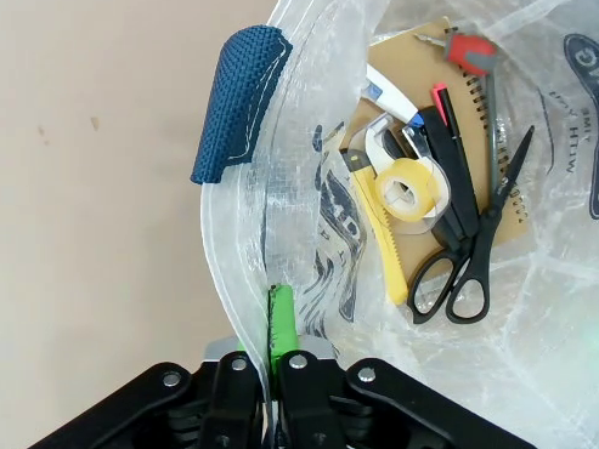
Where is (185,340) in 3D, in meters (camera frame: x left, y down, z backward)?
(0.108, 0.111, -0.402)

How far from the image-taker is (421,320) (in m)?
0.388

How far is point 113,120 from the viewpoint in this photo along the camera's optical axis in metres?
0.359

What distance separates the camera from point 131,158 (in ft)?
1.201

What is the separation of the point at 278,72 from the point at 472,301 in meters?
0.337

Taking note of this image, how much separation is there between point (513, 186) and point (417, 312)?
14.8 cm

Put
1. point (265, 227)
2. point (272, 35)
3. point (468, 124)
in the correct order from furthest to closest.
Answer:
point (468, 124), point (265, 227), point (272, 35)

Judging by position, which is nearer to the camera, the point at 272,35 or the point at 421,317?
the point at 272,35

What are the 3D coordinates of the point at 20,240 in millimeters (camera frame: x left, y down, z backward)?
(277, 18, -377)

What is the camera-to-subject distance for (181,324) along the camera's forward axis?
398 millimetres

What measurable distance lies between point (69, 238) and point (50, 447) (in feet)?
1.134

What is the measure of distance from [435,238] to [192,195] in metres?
0.219

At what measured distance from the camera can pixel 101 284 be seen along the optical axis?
38.8cm

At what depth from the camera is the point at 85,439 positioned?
80mm

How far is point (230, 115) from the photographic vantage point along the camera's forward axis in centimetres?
11.5

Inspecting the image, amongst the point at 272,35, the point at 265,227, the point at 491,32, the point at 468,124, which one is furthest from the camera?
the point at 468,124

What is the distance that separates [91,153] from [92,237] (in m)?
0.078

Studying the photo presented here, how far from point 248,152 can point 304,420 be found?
0.075m

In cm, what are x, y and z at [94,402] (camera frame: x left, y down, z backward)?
(22.1, 19.5, -41.6)

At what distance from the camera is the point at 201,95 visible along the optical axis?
35.8 centimetres

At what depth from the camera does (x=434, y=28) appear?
35.0cm

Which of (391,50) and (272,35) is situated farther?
(391,50)

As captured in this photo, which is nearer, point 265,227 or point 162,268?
point 265,227
